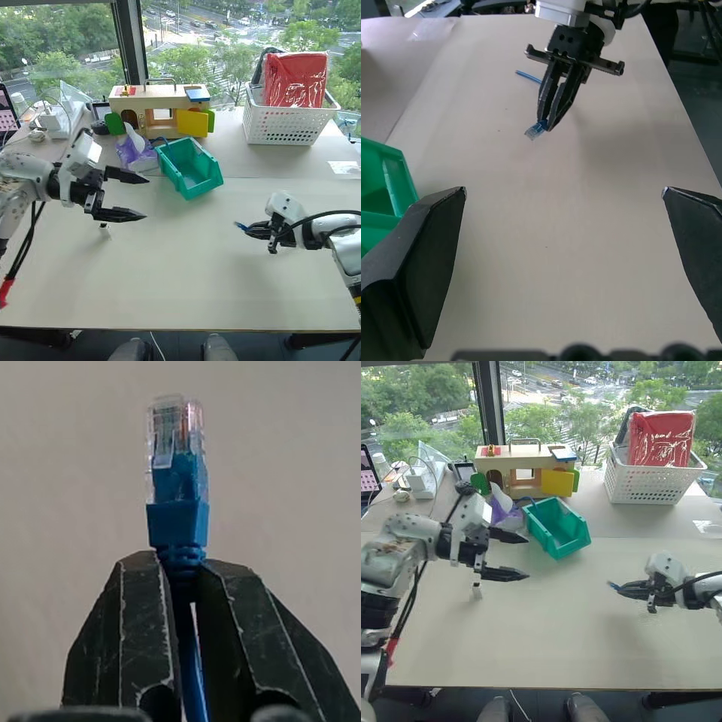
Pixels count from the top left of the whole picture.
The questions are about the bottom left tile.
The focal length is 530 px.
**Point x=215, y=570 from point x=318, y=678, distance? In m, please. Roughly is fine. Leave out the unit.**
0.04

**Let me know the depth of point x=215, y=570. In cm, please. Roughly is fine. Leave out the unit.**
10

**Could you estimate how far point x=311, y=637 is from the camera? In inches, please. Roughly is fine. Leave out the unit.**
3

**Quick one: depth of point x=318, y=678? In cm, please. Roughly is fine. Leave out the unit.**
7

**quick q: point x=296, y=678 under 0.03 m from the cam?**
Nope

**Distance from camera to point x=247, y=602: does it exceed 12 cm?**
Nope

